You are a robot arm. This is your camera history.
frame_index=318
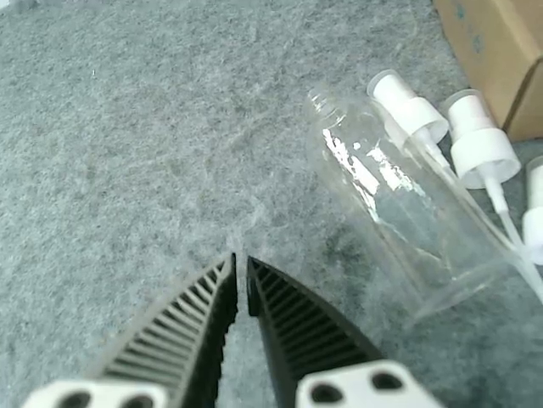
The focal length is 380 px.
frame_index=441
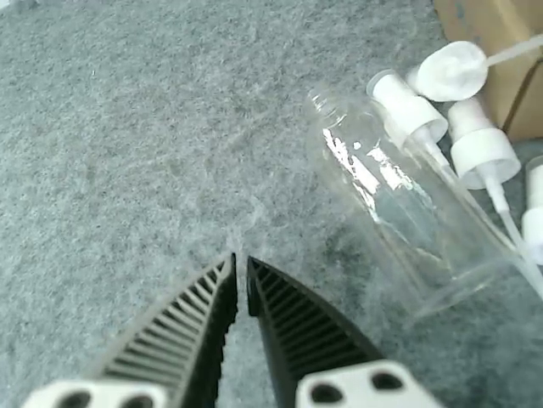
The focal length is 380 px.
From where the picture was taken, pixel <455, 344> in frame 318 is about 148 mm away.
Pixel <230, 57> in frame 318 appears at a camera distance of 288 mm.
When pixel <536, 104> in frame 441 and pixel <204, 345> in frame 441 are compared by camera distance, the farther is pixel <536, 104> in frame 441.
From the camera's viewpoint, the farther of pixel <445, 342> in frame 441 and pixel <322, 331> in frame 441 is pixel <445, 342> in frame 441.
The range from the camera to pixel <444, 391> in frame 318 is 142 mm.
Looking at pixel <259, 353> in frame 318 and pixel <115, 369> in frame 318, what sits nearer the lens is pixel <115, 369> in frame 318.
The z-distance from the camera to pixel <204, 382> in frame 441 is 86 mm.
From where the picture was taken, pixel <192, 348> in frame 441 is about 87 mm away.
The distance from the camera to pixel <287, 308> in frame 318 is 103 mm.
